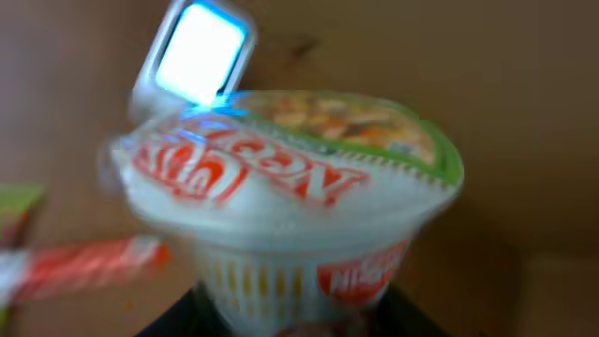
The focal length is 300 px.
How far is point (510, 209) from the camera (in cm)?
54.8
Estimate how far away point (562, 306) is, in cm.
65.5
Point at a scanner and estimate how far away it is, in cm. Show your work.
Position in the image: (192, 56)
Endpoints: (151, 48), (237, 85)
Apparent span = sqrt((237 - 151)**2 + (85 - 48)**2) = 94 px
True span ~ 9.2 cm
Distance from the camera = focal length * true span / apparent span = 300 * 9.2 / 94 = 29.4 cm
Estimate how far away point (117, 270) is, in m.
0.313
